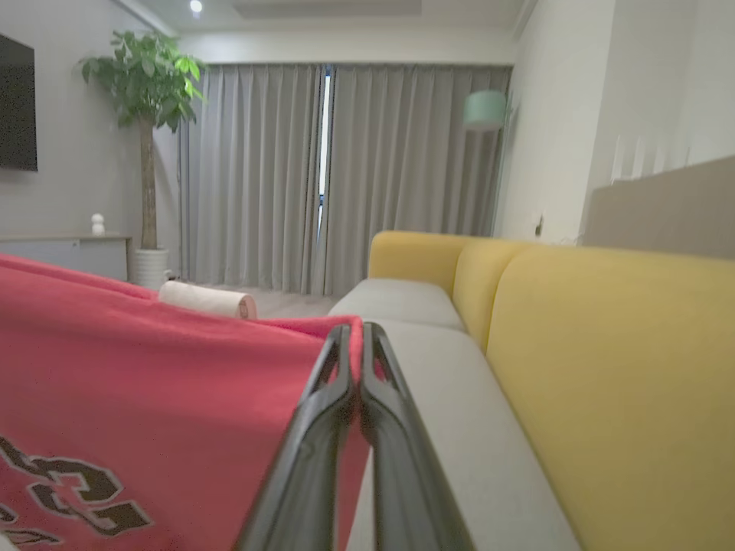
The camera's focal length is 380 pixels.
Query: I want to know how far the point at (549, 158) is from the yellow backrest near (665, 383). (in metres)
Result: Approximately 1.798 metres.
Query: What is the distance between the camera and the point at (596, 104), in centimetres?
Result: Its depth is about 142.9 centimetres.
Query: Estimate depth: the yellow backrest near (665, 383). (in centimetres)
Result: It's 39.0 centimetres away.
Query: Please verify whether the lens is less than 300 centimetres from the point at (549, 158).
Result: yes
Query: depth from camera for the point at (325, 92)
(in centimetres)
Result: 342.1 centimetres or so.
